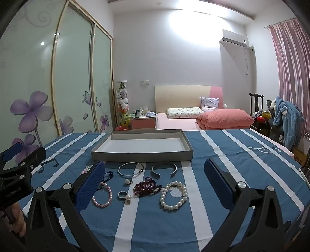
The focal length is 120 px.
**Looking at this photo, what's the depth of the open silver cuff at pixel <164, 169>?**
0.31 m.

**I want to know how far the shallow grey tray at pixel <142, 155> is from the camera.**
0.34 m.

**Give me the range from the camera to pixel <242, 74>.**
2.16 m.

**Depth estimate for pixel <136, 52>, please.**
2.17 m.

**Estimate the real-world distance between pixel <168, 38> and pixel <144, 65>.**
0.82 m.

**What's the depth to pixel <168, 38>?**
2.06 m.

